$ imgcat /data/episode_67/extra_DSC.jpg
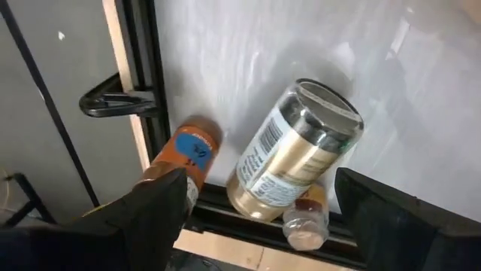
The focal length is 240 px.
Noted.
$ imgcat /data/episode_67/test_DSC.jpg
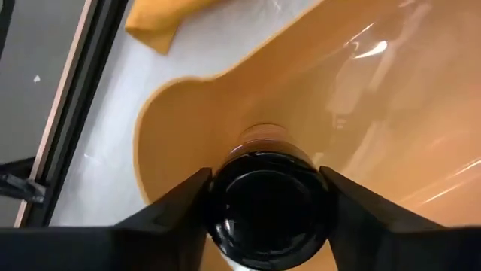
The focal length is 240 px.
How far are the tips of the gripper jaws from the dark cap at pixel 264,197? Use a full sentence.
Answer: From the end effector fingertips to the dark cap at pixel 264,197 it is 2.6 cm.
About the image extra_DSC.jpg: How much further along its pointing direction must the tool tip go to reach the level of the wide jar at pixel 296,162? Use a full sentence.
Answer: Looking down the gripper's axis, the fingertips are behind the wide jar at pixel 296,162 by 4.7 cm.
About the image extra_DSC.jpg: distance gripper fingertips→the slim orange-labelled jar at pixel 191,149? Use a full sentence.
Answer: The gap between the jaw tips and the slim orange-labelled jar at pixel 191,149 is about 10.3 cm.
